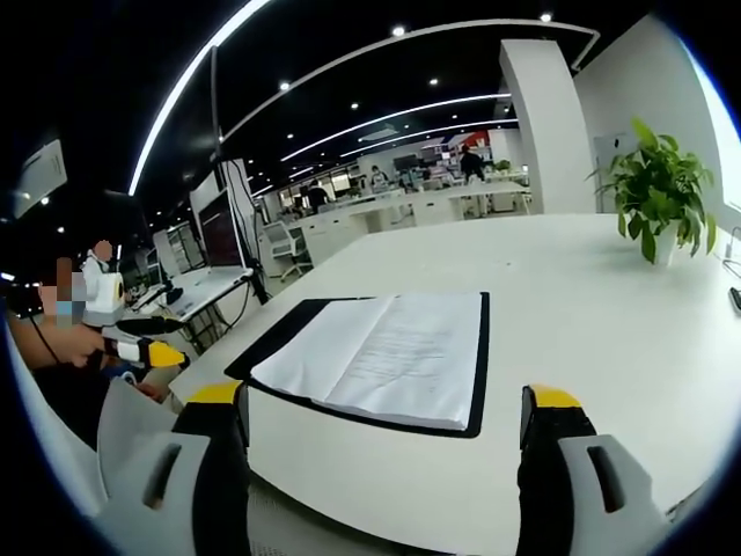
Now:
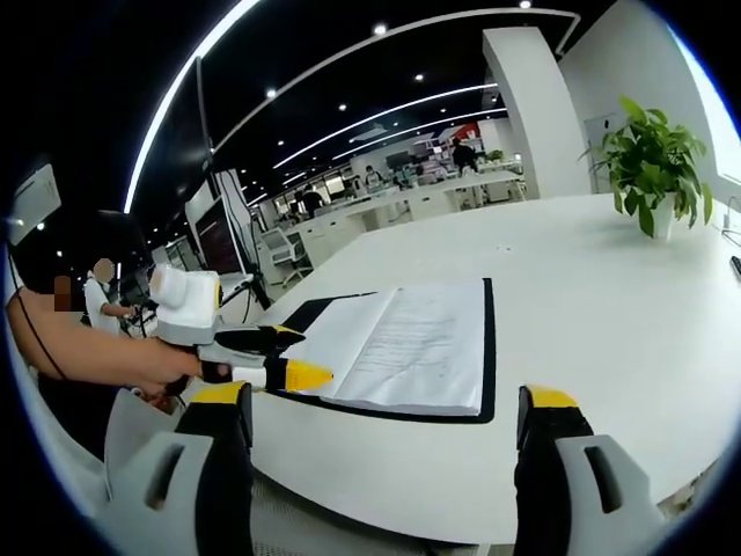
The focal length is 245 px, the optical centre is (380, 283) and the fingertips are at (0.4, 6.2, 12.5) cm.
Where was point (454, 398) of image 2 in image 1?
[442, 411]
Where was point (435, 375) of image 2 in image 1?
[426, 388]
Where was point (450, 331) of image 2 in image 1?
[444, 344]
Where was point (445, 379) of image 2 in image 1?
[435, 392]
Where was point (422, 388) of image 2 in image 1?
[412, 399]
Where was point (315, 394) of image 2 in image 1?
[307, 396]
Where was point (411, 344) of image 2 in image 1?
[404, 354]
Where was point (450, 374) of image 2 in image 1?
[441, 387]
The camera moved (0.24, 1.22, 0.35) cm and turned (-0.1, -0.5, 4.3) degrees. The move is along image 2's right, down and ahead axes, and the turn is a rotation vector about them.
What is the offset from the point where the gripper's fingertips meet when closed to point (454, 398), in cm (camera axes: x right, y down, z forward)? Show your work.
Same point in image 1: (442, 411)
Lens distortion: too large to triangulate
Estimated depth ≈ 23.4 cm
Right of the camera ≈ 7.9 cm
Down from the camera ≈ 12.4 cm
From the fingertips = (right, down, depth) - fingertips = (7.9, 12.4, 23.4) - (0.4, 6.2, 12.5) = (7.5, 6.2, 10.9) cm
Would closing now pinch that exact spot? no
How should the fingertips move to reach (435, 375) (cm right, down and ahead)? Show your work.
Same point in image 1: (426, 388)
Lens distortion: small
With the camera's turn undone = (426, 388) rotated by (0.1, 0.5, -4.3) degrees = (436, 384)
Shift in y = 384 - 375 = 9 px, too small to triangulate
Estimated depth ≈ 27.5 cm
Right of the camera ≈ 6.7 cm
Down from the camera ≈ 11.1 cm
From the fingertips = (right, down, depth) - fingertips = (6.7, 11.1, 27.5) - (0.4, 6.2, 12.5) = (6.3, 4.9, 15.0) cm
Would closing now pinch that exact spot? no
